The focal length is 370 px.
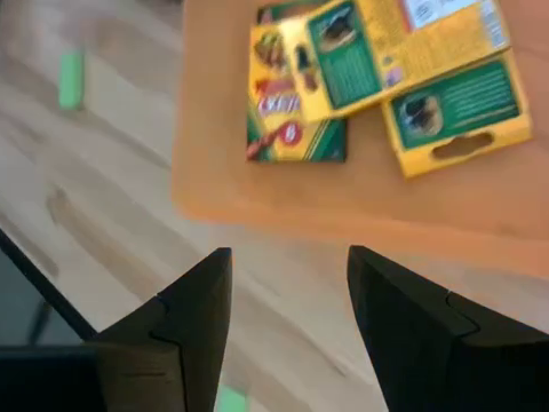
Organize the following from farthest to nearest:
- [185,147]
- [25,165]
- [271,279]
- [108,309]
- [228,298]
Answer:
[25,165] → [108,309] → [271,279] → [185,147] → [228,298]

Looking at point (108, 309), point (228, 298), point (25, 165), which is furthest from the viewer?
point (25, 165)

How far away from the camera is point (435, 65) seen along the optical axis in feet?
0.675

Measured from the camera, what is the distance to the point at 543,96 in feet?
0.677

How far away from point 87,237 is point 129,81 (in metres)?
0.156

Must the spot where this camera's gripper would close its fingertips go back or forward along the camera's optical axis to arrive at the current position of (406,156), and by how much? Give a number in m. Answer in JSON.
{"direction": "forward", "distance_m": 0.115}

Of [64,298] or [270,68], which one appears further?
[64,298]

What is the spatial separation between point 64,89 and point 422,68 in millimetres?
332

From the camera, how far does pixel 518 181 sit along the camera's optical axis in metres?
0.213

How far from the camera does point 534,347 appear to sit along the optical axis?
0.044 m

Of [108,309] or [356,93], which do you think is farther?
[108,309]

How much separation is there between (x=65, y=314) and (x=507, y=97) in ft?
1.377

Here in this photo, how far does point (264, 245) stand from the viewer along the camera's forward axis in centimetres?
28.0

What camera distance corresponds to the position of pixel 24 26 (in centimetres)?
39.9

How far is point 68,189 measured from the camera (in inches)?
14.71

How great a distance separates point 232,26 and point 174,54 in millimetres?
61

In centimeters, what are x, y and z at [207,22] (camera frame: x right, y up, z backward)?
(-5.3, 14.6, -29.3)

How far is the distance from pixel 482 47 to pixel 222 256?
0.183 metres

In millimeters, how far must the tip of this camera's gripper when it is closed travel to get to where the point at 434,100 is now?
152

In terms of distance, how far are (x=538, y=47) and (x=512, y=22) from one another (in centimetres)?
2.0

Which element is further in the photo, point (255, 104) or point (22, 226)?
point (22, 226)

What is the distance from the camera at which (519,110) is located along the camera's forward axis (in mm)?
200

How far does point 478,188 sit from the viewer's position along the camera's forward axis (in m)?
0.221

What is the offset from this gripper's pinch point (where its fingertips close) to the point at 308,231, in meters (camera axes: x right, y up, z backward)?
(0.017, 0.000, -0.156)

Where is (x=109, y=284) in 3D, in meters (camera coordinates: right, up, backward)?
(-0.158, -0.075, -0.351)

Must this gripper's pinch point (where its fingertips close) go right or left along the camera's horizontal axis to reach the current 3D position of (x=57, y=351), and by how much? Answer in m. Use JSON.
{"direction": "left", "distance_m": 0.027}

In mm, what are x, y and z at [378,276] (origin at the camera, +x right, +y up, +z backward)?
(23, -16, -85)
